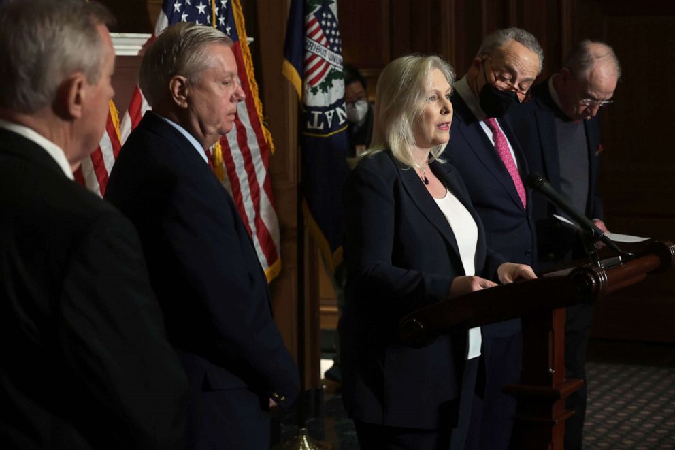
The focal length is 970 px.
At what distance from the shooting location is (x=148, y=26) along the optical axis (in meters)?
4.38

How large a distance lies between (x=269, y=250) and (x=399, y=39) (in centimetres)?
316

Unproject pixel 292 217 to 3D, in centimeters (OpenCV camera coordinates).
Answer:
(-23, -4, 492)

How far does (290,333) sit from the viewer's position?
4973mm

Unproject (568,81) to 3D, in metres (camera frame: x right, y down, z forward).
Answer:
(0.98, -0.61, 4.09)

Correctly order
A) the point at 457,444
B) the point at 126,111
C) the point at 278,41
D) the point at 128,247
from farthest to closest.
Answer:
the point at 278,41
the point at 126,111
the point at 457,444
the point at 128,247

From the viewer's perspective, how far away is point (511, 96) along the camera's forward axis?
349 centimetres

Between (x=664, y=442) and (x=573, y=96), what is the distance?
1793mm

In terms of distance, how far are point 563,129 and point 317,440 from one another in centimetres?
195

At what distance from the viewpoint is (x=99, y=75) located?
4.89 feet

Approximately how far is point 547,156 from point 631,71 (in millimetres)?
3148

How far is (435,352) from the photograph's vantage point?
2730 millimetres

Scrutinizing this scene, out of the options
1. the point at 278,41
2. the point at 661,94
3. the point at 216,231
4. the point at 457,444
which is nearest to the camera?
the point at 216,231

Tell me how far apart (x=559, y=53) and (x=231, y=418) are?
5.13 meters

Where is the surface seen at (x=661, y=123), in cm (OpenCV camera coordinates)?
(227, -71, 675)

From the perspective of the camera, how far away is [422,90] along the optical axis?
111 inches

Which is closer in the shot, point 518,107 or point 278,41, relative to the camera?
point 518,107

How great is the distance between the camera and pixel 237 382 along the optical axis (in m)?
2.23

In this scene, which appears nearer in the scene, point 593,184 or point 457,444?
point 457,444

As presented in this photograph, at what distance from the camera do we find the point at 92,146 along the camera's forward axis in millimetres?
1521

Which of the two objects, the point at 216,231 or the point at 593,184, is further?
the point at 593,184

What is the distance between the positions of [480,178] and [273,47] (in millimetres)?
1766

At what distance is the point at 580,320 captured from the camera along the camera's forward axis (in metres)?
4.04
